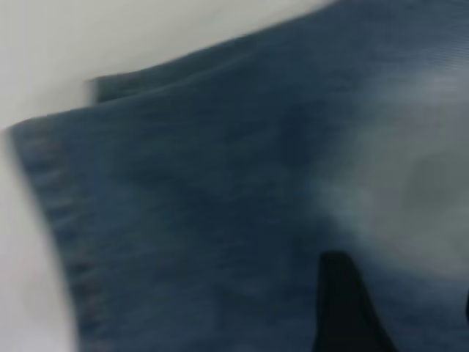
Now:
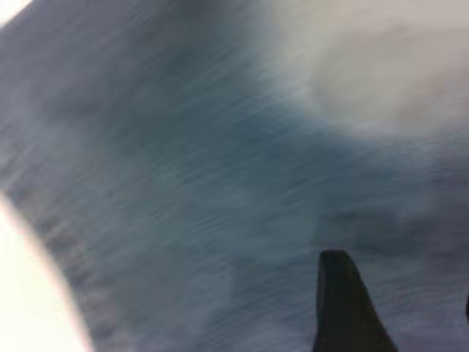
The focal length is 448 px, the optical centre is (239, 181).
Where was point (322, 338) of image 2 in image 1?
on the gripper
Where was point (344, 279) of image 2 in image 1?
on the gripper
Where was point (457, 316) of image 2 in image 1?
on the gripper
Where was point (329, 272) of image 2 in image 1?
on the gripper
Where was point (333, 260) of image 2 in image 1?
on the gripper
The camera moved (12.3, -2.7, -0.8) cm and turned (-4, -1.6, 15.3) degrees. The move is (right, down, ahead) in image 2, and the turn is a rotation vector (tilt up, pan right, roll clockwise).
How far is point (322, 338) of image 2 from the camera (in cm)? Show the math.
In image 1: it moves with the camera, so can't triangulate
Depth: about 8.5 cm
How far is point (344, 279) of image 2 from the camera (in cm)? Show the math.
In image 1: it moves with the camera, so can't triangulate
Depth: about 10.7 cm
